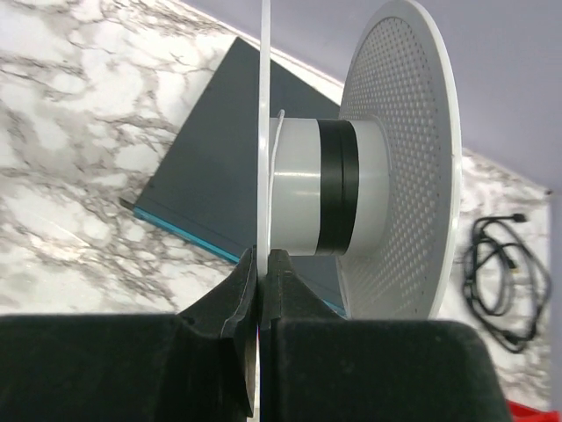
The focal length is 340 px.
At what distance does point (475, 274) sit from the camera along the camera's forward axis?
0.618 m

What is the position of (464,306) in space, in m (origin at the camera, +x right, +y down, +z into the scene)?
(0.332, 0.166, 0.623)

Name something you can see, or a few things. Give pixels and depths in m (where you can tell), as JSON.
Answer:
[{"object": "black band", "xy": [325, 188]}, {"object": "hub", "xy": [279, 132], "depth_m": 0.172}]

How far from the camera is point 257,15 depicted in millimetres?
522

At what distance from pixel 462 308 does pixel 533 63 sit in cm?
40.9

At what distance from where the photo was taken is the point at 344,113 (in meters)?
0.234

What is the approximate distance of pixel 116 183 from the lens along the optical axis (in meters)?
0.433

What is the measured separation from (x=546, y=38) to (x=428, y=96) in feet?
1.555

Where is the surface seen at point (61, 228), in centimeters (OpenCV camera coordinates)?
(-26.1, 1.5, 40.1)

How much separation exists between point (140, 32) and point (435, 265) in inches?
20.46

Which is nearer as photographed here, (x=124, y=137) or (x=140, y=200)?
(x=140, y=200)

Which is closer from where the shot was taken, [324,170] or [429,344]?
[429,344]

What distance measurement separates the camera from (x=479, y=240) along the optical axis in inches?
25.62

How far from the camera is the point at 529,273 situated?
709mm

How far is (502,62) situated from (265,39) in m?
0.524

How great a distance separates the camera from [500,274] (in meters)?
0.676

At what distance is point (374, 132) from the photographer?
0.574ft

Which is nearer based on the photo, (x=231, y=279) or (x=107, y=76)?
(x=231, y=279)
